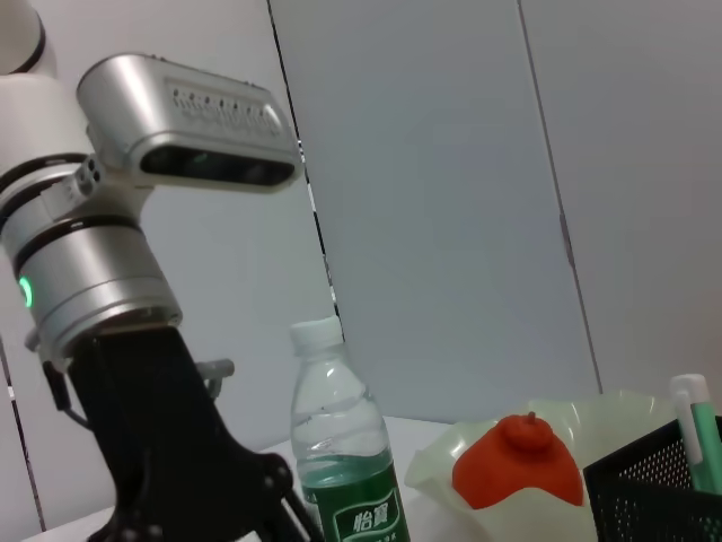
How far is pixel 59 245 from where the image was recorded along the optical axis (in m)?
0.295

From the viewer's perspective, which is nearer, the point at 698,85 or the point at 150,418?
the point at 150,418

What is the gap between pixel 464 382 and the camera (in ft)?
2.550

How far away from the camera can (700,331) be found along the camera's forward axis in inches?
21.38

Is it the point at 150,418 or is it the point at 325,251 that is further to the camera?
the point at 325,251

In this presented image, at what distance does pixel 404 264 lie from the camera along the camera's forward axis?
826 mm

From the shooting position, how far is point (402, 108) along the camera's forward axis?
776mm

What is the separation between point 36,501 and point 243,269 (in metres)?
0.352

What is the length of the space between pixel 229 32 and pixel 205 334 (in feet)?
1.320

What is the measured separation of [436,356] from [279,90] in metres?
0.429

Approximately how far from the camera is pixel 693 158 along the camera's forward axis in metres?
0.521

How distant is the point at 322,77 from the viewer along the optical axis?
88.8 cm

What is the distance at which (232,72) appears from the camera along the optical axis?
914 millimetres

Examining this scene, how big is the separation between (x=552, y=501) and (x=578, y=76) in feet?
1.204

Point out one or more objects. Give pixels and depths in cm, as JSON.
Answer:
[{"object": "orange", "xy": [525, 463], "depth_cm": 46.8}, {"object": "bottle", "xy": [337, 459], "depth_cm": 40.8}]

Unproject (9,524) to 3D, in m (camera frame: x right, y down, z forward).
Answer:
(-0.383, 0.269, 0.733)

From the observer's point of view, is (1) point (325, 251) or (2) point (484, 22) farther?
(1) point (325, 251)

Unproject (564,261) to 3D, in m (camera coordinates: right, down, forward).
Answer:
(0.181, -0.010, 0.634)
